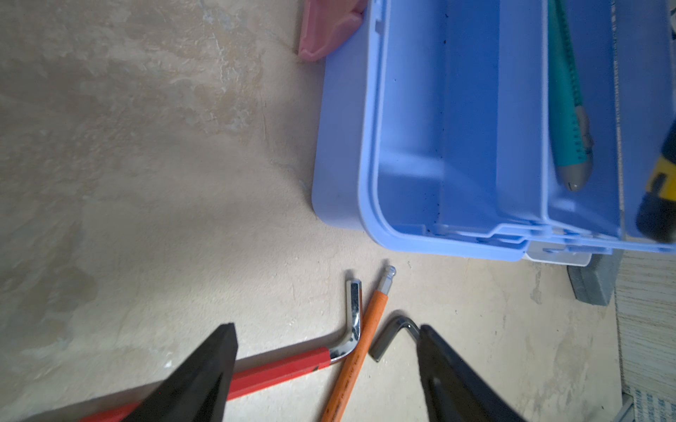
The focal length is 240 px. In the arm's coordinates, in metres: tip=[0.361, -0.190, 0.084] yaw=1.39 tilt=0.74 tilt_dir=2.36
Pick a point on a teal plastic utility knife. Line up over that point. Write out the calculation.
Teal plastic utility knife: pixel (569, 120)
Where the gripper would land: (274, 300)
Offset right in the picture ≈ 0.194 m
Offset up in the picture ≈ 0.118 m
Picture right, in the arm's axes = (cos(yaw), sin(yaw)) = (cos(1.39), sin(1.39)) = (0.180, 0.984)
Picture up, in the arm's axes = (-sin(yaw), cos(yaw)) = (-0.984, 0.180)
Move = offset right × picture right + offset up × picture up = 0.194 × (0.180, 0.984) + 0.118 × (-0.984, 0.180) = (-0.081, 0.212) m
New position = tip + move = (0.361, -0.190) + (-0.081, 0.212) = (0.280, 0.022) m
Distance to move = √((-0.081)² + 0.212²) = 0.227 m
Already lined up (within 0.02 m)? 0.227 ≥ 0.02, so no
